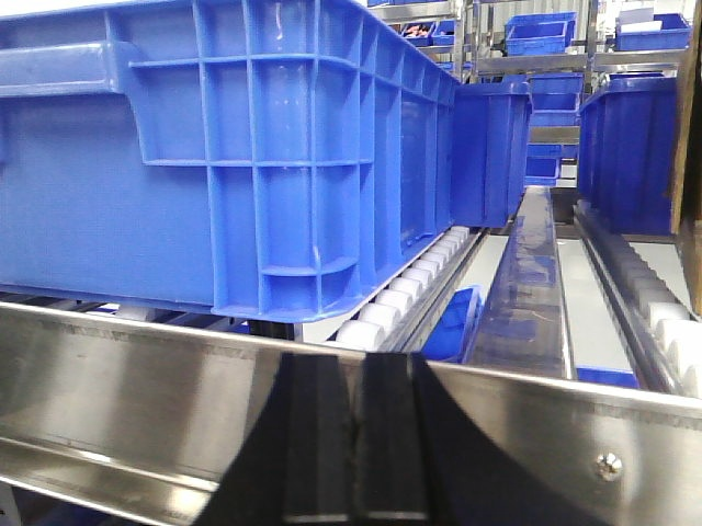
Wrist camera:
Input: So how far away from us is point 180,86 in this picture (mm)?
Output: 285 mm
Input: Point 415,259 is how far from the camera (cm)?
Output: 44.7 cm
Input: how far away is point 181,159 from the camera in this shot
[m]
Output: 0.294 m
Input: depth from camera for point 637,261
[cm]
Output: 51.4 cm
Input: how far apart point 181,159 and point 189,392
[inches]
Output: 5.0 in
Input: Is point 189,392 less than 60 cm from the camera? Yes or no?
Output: yes
